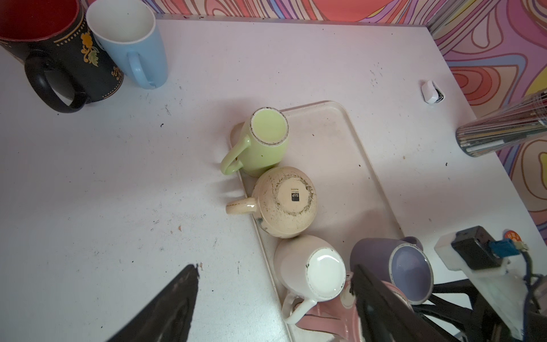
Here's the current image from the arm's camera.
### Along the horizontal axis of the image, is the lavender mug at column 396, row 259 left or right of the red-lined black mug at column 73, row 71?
right

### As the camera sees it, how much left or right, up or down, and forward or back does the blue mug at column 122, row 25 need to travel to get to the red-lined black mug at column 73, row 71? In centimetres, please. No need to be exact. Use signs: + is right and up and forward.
-5, -8, -3

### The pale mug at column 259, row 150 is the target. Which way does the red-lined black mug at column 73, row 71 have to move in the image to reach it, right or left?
right

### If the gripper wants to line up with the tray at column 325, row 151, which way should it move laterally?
right

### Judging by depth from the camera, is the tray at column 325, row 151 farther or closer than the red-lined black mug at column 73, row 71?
farther

